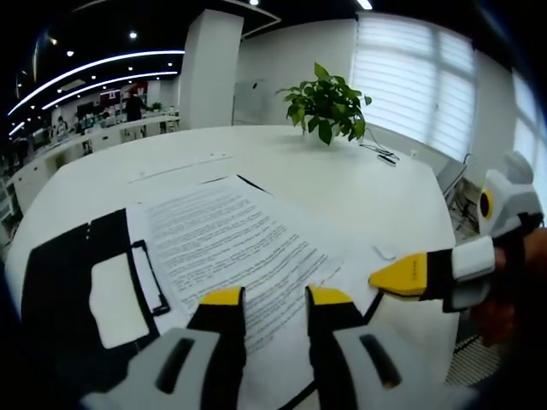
- the point at [418, 179] camera depth: 58 cm
- the point at [393, 107] vs the point at [325, 165] nearer: the point at [325, 165]
- the point at [252, 99] camera range: 286 cm
- viewer distance to the point at [227, 263]: 16 cm
- camera range to the point at [208, 94]: 217 cm
